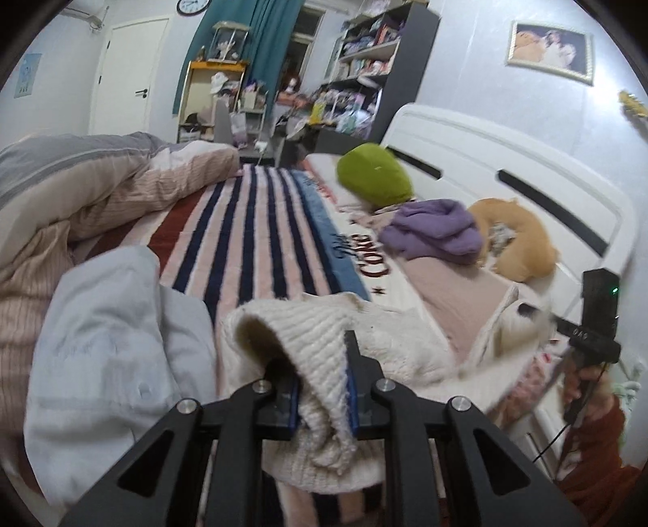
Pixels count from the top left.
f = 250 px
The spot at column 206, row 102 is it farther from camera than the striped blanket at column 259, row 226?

Yes

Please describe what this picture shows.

The picture shows a gripper holding a cream knitted garment above a bed with striped bedding, while a person's hand holds another dark gripper on the right.

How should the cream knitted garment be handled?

Grip gently, without stretching the knit.

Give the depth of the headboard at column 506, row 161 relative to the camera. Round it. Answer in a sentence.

The scene depth at the headboard at column 506, row 161 is 70 cm.

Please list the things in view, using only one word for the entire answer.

Bedding, pillows, clothing, headboard, shelves, clock, door, curtain, picture, grippers

